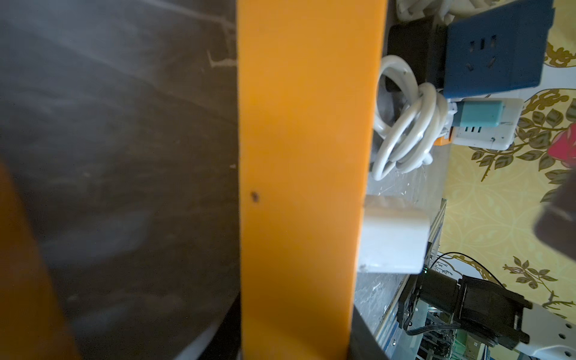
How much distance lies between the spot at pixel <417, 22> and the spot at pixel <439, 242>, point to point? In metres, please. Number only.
0.734
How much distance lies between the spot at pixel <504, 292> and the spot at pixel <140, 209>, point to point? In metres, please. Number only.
0.510
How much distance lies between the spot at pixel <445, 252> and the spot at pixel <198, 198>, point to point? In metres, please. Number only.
0.847
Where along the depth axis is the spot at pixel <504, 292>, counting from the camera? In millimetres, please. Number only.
330
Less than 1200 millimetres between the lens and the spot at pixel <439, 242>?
yes
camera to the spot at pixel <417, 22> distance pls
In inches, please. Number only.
6.0
